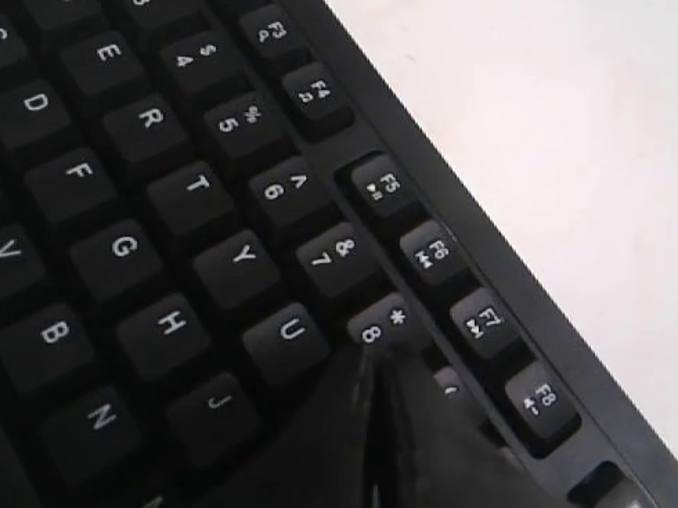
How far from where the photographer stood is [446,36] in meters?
0.209

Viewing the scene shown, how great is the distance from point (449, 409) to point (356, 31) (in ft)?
0.466

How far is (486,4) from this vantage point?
0.710ft

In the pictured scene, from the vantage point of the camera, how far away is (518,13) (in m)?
0.218

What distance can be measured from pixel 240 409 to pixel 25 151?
7.0 cm

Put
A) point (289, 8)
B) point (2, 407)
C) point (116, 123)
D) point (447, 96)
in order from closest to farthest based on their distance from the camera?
1. point (2, 407)
2. point (116, 123)
3. point (289, 8)
4. point (447, 96)

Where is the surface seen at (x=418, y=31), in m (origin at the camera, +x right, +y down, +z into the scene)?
(0.024, -0.068, 0.207)

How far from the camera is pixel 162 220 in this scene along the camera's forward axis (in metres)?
0.144

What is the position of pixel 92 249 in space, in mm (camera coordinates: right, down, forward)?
(-49, -1, 139)

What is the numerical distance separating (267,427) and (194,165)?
58 mm

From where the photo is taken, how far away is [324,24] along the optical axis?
172mm

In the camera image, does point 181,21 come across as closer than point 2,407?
No

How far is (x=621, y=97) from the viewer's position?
0.212m

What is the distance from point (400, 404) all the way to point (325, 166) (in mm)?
79

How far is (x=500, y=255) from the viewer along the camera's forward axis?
6.16 inches

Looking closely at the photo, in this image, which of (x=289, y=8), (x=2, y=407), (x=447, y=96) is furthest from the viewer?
(x=447, y=96)

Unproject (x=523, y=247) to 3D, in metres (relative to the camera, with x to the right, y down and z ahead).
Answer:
(0.051, -0.002, 0.186)

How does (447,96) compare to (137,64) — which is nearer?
(137,64)

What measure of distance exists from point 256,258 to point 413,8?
0.109 metres

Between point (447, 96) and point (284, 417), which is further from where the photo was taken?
point (447, 96)

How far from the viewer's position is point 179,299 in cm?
13.8

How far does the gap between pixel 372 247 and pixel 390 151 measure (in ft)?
0.085

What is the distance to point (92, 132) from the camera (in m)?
0.151
